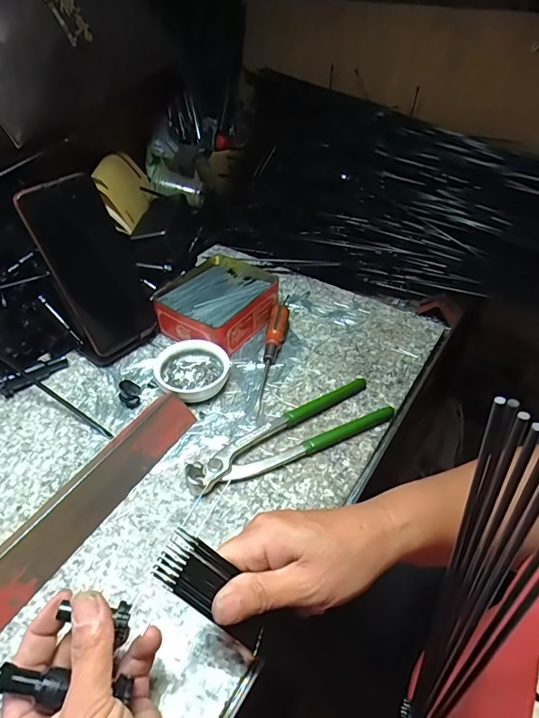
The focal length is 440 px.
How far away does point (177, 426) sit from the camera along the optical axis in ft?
1.335

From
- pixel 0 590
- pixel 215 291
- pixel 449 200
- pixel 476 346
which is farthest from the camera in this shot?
pixel 476 346

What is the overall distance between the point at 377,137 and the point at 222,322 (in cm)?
40.3

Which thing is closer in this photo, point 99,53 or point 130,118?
point 99,53

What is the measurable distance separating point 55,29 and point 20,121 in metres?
0.116

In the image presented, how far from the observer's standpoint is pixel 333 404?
1.425 ft

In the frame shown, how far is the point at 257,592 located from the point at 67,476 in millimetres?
211

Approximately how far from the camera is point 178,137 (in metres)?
0.715

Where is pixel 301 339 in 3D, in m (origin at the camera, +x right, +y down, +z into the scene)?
(0.037, -0.023, 0.513)

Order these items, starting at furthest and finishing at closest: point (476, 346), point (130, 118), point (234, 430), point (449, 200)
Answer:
point (476, 346), point (130, 118), point (449, 200), point (234, 430)

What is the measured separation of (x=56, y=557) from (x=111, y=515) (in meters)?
0.046

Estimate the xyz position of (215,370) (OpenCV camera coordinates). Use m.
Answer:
(-0.055, 0.012, 0.453)

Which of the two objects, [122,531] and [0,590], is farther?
[122,531]

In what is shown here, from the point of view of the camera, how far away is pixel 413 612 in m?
0.427

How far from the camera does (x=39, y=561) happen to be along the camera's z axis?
0.311m

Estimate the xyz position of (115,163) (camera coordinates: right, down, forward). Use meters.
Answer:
(-0.231, -0.294, 0.657)

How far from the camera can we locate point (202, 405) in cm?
43.1

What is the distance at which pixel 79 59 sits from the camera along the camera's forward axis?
0.542 m

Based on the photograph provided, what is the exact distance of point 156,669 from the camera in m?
0.274

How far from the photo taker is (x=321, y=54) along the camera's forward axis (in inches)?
30.29

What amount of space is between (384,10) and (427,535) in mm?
672

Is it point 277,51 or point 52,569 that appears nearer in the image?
point 52,569

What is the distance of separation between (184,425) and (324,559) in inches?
7.95
